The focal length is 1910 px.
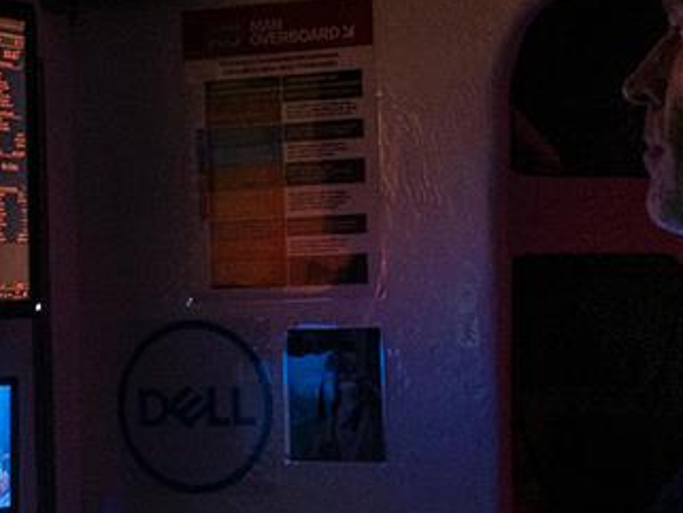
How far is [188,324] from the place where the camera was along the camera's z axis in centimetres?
311

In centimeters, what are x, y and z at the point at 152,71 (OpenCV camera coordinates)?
(-31, -30, 314)

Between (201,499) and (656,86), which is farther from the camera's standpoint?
(201,499)

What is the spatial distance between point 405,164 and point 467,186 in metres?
0.11

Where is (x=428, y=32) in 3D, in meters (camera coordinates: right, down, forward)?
(0.13, -0.34, 2.95)

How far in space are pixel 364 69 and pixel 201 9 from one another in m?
0.30

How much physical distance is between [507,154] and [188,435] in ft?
2.27

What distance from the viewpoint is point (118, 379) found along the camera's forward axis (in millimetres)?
3162

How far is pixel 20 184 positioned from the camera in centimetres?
292

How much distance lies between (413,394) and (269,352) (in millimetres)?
248

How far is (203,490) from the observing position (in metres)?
3.11

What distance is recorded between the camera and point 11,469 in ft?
9.47

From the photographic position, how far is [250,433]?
308 cm

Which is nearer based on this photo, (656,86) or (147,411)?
(656,86)

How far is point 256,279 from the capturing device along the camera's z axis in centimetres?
306

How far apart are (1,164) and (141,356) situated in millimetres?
444

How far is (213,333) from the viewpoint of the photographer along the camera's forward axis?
10.2 feet

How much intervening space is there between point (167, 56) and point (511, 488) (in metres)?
0.89

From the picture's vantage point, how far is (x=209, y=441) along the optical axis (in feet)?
10.2

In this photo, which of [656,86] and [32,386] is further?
[32,386]

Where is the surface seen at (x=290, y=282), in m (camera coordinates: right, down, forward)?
(-0.08, 0.04, 3.04)
